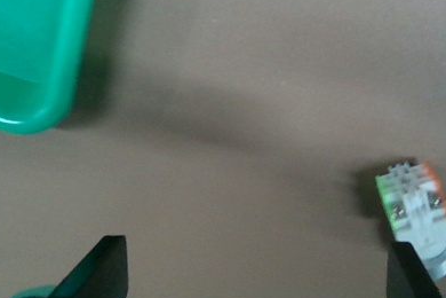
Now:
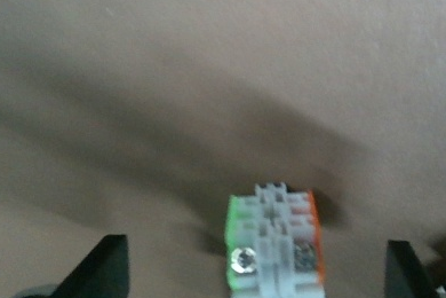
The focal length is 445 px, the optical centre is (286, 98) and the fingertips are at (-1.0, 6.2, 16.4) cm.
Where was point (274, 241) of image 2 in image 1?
[413, 194]
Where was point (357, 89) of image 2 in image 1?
[439, 93]
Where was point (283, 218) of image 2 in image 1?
[413, 181]
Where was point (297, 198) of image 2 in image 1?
[418, 168]
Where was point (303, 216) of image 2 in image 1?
[425, 177]
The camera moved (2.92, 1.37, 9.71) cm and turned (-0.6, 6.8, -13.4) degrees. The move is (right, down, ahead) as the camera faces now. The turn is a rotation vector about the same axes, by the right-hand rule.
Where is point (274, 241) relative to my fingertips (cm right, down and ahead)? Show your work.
Match in image 1: (413, 194)
Lens distortion: small
With the camera's turn undone = (413, 194) rotated by (0.6, -6.8, 13.4) degrees = (333, 207)
Parallax in x = 333 - 274 = 59 px
Pixels from centre = 333 - 286 = 47 px
Depth = (focal length * move right - pixels from centre * move ahead) / parallax = (445 * 2.92 - 47 * 9.71) / 59 = (1299.4 - 456.37) / 59 = 843.03 / 59 = 14.3 cm
Right of the camera = (x - centre x) * depth / focal length = (274 - 286) * 14.3 / 445 = -0.4 cm
Down from the camera = (y - centre y) * depth / focal length = (241 - 98) * 14.3 / 445 = 4.6 cm
From the fingertips = (right, down, depth) - fingertips = (-0.4, 4.6, 14.3) - (-1.0, 6.2, 16.4) = (0.6, -1.6, -2.1) cm
Would closing now pinch that exact spot? no
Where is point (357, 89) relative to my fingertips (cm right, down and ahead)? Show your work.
Match in image 1: (439, 93)
Lens distortion: small
With the camera's turn undone = (439, 93) rotated by (0.6, -6.8, 13.4) degrees = (380, 117)
Parallax in y = 117 - 89 = 28 px
Pixels from centre = 117 - 98 = 19 px
Depth = (focal length * move down - pixels from centre * move ahead) / parallax = (445 * 1.37 - 19 * 9.71) / 28 = (609.65 - 184.49) / 28 = 425.16 / 28 = 15.2 cm
Right of the camera = (x - centre x) * depth / focal length = (357 - 286) * 15.2 / 445 = 2.4 cm
Down from the camera = (y - centre y) * depth / focal length = (89 - 98) * 15.2 / 445 = -0.3 cm
From the fingertips = (right, down, depth) - fingertips = (2.4, -0.3, 15.2) - (-1.0, 6.2, 16.4) = (3.4, -6.5, -1.2) cm
Would closing now pinch that exact spot? no
